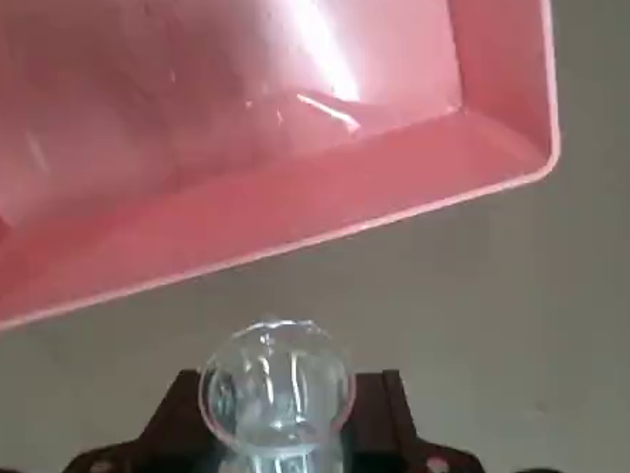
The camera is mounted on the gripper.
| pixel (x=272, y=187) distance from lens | 32 cm. |
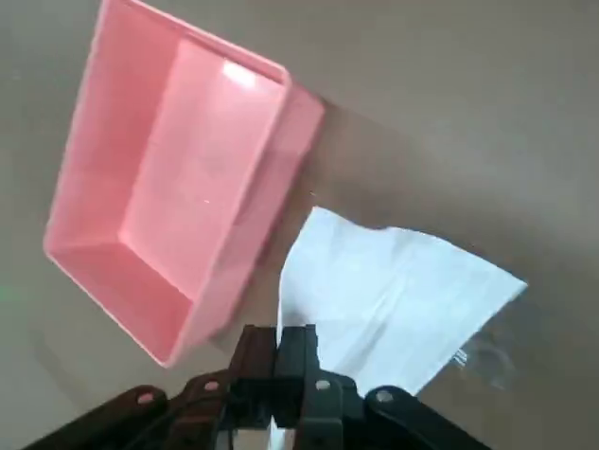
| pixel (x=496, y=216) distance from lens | 33 cm. |
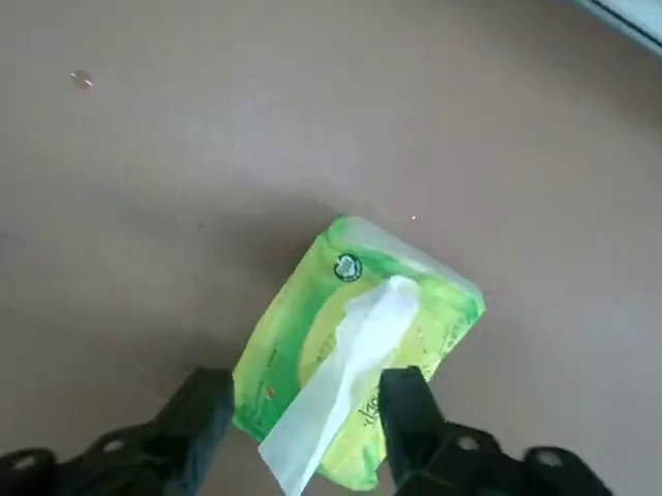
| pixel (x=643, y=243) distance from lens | 28 cm. |
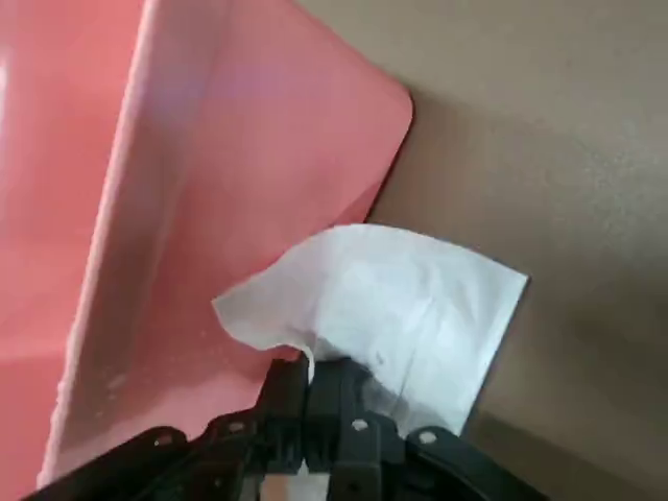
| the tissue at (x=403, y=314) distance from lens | 15 cm. |
